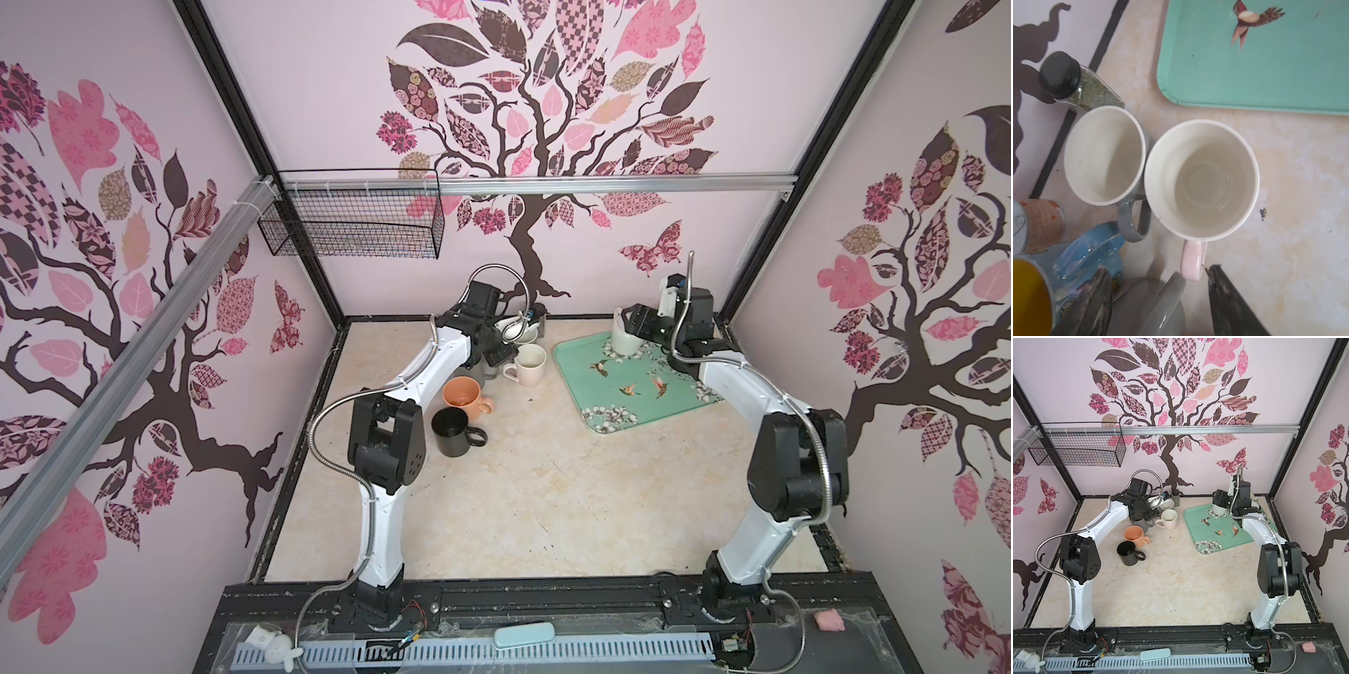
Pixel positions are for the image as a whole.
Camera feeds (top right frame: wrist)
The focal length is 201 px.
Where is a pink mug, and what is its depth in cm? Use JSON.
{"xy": [1201, 181], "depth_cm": 24.2}
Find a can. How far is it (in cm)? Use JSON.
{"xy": [1020, 227], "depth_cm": 24.7}
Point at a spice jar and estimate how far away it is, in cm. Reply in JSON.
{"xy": [1076, 85], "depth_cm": 20.5}
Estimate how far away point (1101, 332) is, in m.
0.08
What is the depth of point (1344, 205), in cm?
19.5
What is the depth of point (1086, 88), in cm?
21.7
